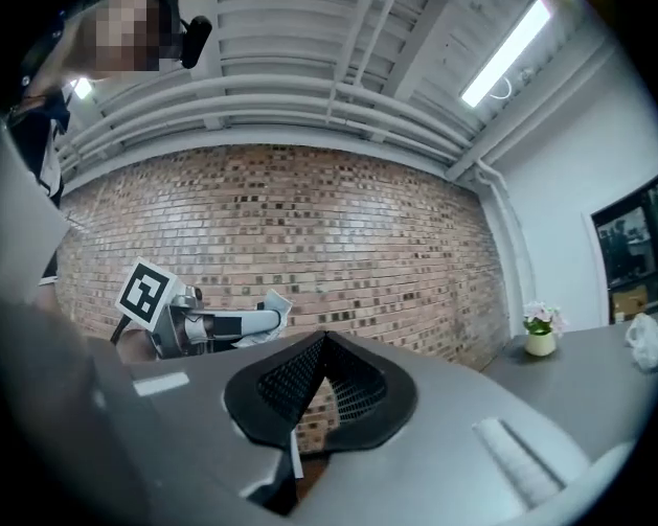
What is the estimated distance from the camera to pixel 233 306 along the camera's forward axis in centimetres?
77.6

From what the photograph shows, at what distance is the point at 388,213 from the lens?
118.8 centimetres

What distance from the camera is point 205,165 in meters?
0.926

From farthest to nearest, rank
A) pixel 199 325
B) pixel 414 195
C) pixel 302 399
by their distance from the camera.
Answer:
pixel 414 195
pixel 199 325
pixel 302 399

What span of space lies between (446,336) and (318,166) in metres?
1.726

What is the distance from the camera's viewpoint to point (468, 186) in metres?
1.733

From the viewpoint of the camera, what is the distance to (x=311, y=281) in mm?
915

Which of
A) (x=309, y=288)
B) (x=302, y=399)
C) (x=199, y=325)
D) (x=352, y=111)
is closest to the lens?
(x=302, y=399)

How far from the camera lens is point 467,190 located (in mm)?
1732

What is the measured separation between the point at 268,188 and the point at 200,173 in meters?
0.599

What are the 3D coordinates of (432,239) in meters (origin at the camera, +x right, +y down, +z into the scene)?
(0.920, -0.199, 1.248)

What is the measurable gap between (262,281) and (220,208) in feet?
1.886

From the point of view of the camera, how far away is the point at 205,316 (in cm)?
13.2

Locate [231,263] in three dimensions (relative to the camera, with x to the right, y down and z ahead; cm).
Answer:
(-56.2, 0.3, 82.7)

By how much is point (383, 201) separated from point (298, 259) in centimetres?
84.6

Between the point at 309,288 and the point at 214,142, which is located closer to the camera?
the point at 309,288

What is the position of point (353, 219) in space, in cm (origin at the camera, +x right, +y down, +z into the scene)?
(17.2, -31.3, 109.0)

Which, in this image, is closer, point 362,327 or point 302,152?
point 362,327

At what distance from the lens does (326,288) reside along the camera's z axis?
926 mm

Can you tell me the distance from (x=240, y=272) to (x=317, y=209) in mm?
637

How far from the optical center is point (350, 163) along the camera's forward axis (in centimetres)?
124.3

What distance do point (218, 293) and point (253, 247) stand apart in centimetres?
33.5

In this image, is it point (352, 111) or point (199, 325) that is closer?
point (199, 325)
